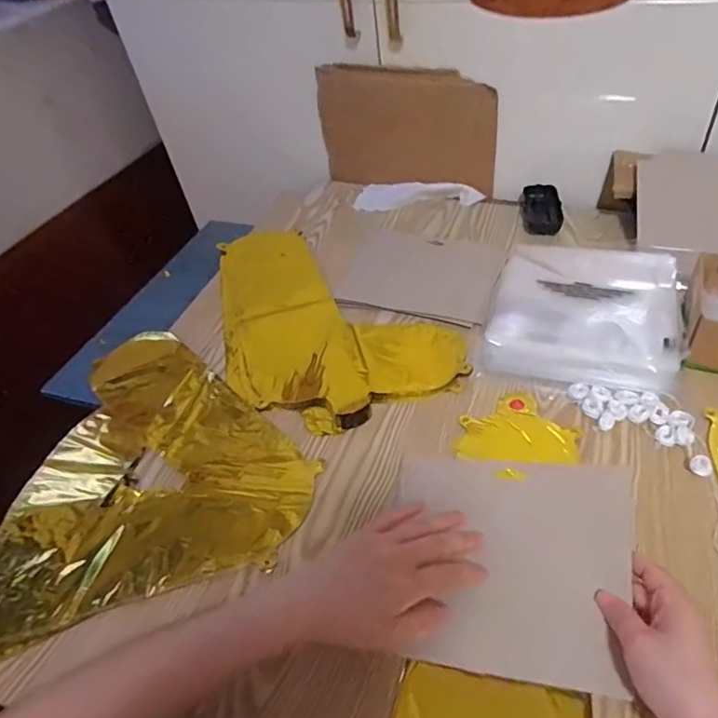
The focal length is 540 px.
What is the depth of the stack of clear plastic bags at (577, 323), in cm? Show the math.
Endpoints: (485, 323), (682, 323)
Real span ≈ 23.9 cm
Span in pixels = 682 − 485 = 197 px
Distance = focal length × real span / span in pixels = 540 × 23.9 / 197 = 65.5 cm
